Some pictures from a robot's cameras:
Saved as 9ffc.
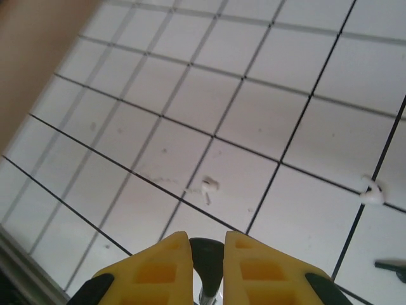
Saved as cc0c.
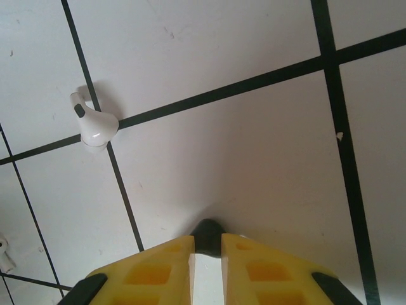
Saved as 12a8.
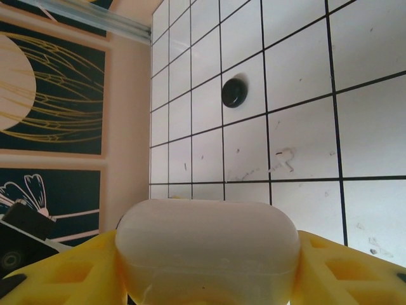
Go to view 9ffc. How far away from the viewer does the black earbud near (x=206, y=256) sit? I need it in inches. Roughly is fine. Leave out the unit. 3
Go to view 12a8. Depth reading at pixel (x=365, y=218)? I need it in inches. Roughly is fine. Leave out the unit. 10
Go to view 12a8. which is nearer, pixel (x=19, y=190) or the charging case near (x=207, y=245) charging case near (x=207, y=245)
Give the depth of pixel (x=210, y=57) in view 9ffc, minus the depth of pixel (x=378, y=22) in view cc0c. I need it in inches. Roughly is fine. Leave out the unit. 13
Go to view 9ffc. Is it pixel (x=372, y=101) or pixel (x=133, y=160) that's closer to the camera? pixel (x=372, y=101)
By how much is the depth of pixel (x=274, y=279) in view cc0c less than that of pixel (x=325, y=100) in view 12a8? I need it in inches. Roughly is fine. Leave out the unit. 9
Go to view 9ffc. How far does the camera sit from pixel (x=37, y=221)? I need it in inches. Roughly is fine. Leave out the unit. 17
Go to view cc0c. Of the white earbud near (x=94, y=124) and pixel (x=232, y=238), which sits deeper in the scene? white earbud near (x=94, y=124)
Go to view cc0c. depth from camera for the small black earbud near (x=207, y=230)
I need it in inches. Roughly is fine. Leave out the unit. 4
